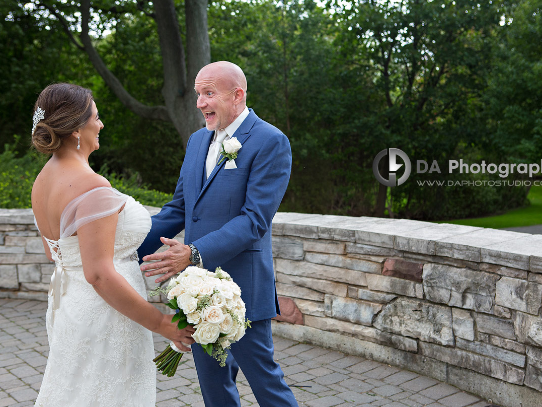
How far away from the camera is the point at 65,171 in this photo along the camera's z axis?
2.17 meters

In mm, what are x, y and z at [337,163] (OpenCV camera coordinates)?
(1884, -1135, 15301)

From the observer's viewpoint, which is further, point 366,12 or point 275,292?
point 366,12

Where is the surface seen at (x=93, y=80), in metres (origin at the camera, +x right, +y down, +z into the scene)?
(-6.38, -4.42, 19.39)

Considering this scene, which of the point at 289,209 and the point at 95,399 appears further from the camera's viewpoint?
the point at 289,209

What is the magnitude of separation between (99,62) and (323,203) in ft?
22.7

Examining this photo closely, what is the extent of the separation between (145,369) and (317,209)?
12722mm

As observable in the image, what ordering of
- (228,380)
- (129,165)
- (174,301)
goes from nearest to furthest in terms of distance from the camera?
(174,301) < (228,380) < (129,165)

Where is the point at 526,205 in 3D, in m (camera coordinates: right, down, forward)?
(8.87, 0.08, 18.74)

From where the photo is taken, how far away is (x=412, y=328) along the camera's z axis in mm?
3928

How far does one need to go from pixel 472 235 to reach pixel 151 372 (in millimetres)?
2491

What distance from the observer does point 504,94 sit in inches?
509

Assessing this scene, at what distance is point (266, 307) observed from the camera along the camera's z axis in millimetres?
2650

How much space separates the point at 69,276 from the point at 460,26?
550 inches

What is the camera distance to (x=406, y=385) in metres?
3.81

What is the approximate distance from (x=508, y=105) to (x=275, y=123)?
5972mm

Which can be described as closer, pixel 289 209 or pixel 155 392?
pixel 155 392

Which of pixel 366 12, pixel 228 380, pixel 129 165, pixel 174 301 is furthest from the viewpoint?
pixel 129 165

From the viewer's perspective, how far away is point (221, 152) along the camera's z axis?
2577mm

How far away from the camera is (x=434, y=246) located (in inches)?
146

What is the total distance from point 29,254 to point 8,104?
39.4 ft

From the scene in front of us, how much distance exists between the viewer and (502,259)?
3303mm

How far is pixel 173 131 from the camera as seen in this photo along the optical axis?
1694cm
